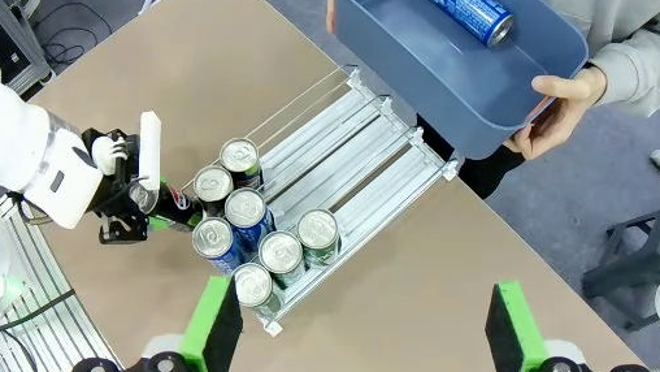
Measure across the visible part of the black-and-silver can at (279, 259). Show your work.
Real size ~ 5.0 cm
Edge pixels: (267, 270), (299, 243)
Size in the image = sqrt((299 - 267)**2 + (270 - 243)**2) = 42 px
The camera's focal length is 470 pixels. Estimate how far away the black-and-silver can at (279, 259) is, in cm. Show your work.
Distance from the camera = focal length * real size / size in the image = 470 * 5.0 / 42 = 56.0 cm
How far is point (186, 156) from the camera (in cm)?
74.4
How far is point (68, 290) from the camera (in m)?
0.753
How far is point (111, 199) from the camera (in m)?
0.433
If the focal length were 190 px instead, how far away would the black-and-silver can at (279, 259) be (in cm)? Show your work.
Distance from the camera = focal length * real size / size in the image = 190 * 5.0 / 42 = 22.6 cm
